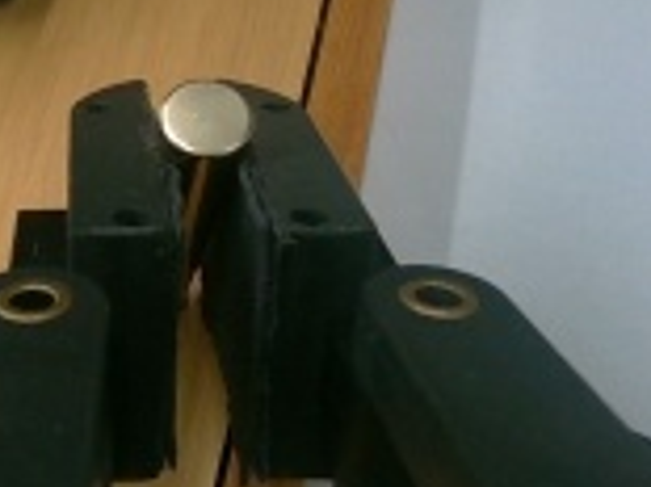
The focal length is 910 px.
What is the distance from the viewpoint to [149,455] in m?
0.08

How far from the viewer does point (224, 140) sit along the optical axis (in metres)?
0.09

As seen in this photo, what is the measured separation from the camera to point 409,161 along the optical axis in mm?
151

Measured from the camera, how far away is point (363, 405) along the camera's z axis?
0.262ft

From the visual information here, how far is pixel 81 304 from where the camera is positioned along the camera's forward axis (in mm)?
70

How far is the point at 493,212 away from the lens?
0.14 metres

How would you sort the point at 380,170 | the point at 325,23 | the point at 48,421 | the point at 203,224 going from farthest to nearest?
the point at 380,170
the point at 325,23
the point at 203,224
the point at 48,421

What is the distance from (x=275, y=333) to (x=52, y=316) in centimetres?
2.2

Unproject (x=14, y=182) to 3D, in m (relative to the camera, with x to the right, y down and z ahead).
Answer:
(-0.039, -0.008, 0.110)

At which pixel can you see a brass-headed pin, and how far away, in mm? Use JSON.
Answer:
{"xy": [199, 123], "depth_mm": 93}

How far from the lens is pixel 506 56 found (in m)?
0.15

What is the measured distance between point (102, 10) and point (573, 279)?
7.4 cm

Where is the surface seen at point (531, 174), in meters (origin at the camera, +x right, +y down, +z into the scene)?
(0.029, -0.010, 0.143)

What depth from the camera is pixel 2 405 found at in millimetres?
59

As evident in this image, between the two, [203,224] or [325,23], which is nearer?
[203,224]

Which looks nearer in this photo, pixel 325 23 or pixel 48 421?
pixel 48 421

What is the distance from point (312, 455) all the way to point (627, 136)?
0.252 feet

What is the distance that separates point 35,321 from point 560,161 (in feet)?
0.31
